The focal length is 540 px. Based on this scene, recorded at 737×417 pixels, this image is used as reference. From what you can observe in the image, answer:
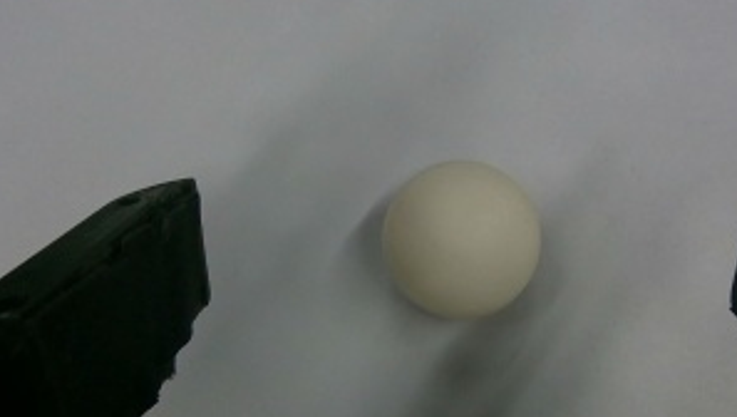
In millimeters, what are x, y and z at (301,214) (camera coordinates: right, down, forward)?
(-20, 2, 166)

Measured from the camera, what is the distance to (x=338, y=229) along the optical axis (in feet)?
0.535

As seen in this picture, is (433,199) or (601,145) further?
(601,145)

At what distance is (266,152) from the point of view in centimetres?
17.3

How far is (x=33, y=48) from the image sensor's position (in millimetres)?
196

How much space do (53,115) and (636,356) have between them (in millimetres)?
196

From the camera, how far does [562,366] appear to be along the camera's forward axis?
0.144 meters

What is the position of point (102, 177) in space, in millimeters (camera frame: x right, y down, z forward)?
(-83, -10, 178)

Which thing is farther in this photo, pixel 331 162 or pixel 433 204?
pixel 331 162

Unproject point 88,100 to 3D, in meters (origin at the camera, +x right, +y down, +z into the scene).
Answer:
(-0.093, -0.036, 0.187)

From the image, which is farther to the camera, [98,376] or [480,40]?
[480,40]

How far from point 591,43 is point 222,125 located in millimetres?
125

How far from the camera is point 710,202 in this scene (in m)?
0.151

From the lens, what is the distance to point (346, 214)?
164 mm

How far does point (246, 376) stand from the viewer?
0.506ft

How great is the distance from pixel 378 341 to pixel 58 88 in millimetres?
138

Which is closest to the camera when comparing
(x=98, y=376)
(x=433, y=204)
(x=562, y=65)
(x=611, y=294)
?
(x=98, y=376)

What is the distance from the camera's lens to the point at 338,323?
155 mm

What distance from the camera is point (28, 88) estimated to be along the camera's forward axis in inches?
7.55

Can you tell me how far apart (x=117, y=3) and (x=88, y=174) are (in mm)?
66

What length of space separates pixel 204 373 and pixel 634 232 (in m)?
0.129

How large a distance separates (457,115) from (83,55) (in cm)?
13.1

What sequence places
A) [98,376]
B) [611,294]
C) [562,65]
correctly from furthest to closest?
[562,65] → [611,294] → [98,376]
